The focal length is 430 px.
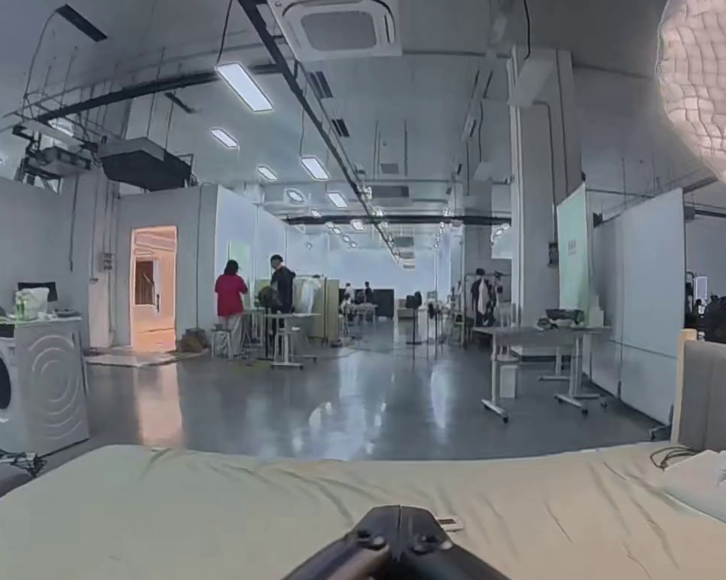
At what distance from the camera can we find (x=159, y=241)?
7.545 meters

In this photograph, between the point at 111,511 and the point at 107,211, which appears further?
the point at 107,211

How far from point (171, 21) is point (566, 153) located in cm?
626.3

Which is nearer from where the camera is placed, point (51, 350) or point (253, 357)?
point (51, 350)

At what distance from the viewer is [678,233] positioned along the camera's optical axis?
2447 mm

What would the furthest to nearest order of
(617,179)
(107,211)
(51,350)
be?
(107,211)
(617,179)
(51,350)

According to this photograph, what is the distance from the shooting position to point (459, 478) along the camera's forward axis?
1047mm

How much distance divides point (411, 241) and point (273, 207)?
2.692m

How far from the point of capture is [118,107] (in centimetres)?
668.2

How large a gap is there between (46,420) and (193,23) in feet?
17.932

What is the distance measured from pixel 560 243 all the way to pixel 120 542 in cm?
499.9

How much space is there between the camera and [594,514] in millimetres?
759

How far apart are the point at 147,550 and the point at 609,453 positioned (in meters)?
1.271

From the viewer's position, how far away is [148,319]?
24.276ft

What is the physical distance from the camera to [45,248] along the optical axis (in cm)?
646.9

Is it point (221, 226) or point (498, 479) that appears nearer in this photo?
point (498, 479)

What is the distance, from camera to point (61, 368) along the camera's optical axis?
7.588ft

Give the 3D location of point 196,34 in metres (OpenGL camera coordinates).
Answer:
(-2.516, 3.748, -5.328)

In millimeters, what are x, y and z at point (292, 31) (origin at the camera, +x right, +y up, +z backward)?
(-670, 2279, -3337)

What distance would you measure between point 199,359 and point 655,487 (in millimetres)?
6507

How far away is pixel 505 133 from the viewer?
710.4 centimetres

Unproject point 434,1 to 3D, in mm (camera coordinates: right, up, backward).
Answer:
(875, 4082, -5100)

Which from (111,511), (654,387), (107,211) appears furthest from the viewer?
(107,211)
